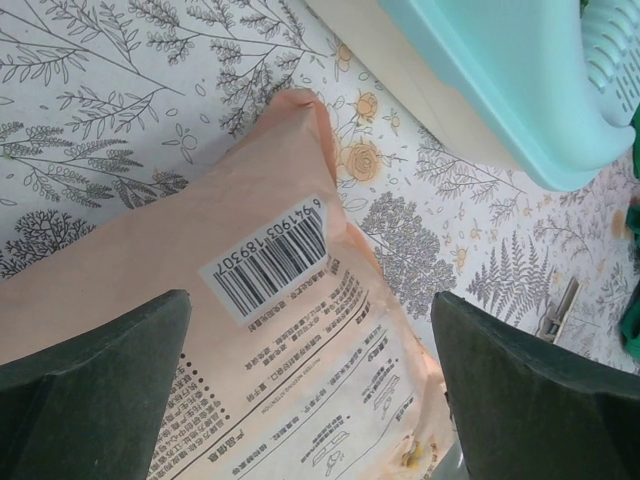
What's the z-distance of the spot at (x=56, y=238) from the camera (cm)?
Its depth is about 20.4 centimetres.
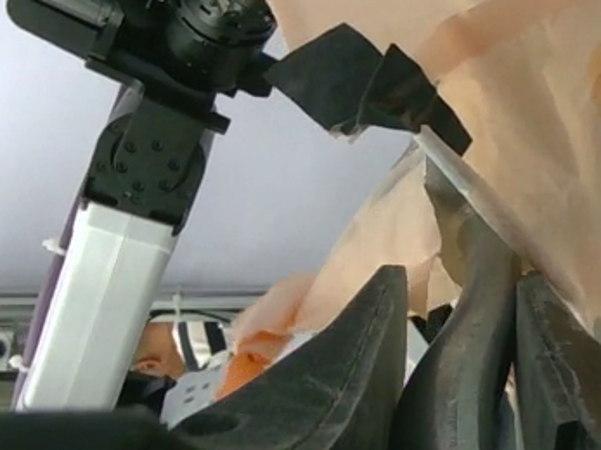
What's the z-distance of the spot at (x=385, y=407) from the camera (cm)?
Its depth is about 10.5 centimetres.
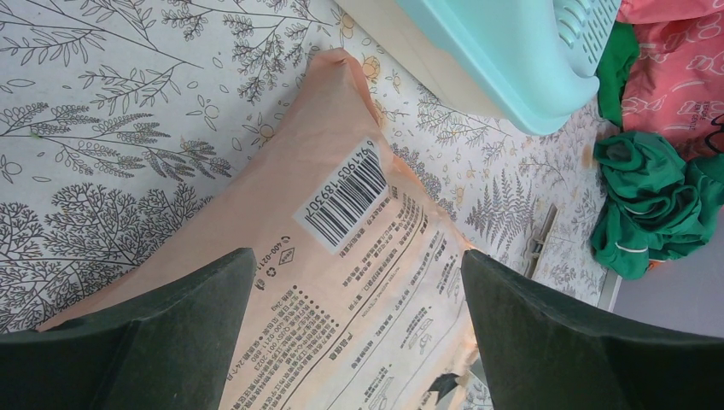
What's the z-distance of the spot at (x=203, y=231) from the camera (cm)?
Its depth is about 18.5 centimetres.
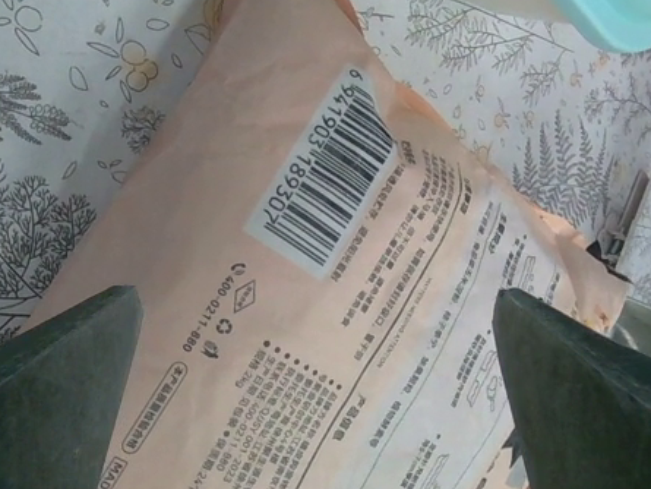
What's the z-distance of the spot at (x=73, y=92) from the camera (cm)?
Its depth is about 21.5 centimetres.
